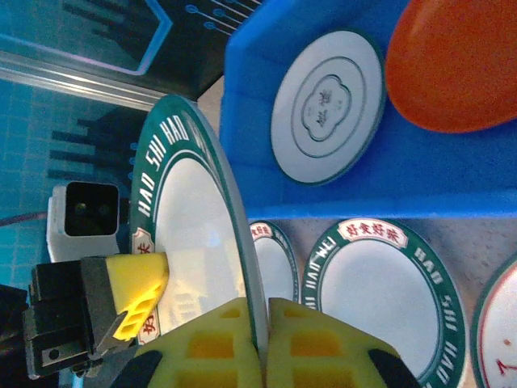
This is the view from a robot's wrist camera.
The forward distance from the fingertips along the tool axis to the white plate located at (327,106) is 299 millimeters.
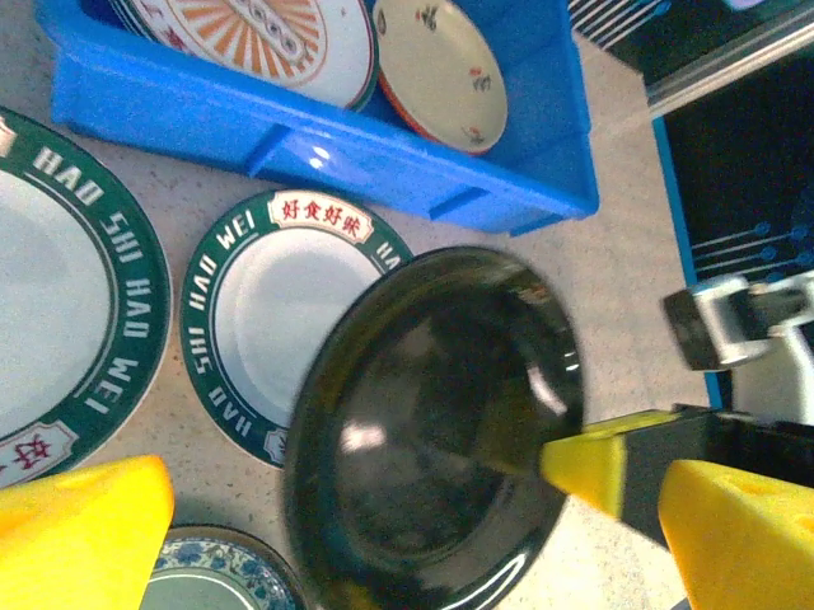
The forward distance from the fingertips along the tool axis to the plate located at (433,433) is 92 millimeters.
